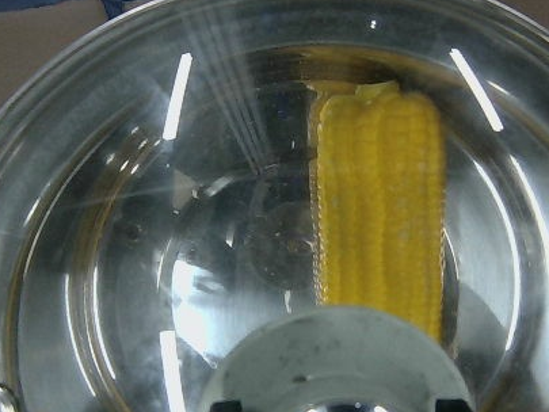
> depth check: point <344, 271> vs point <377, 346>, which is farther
Point <344, 271>
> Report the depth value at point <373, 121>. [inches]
~8 inches
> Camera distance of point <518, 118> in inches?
~8 inches
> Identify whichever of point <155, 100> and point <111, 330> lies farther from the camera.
Point <111, 330>
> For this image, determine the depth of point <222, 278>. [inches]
~11 inches
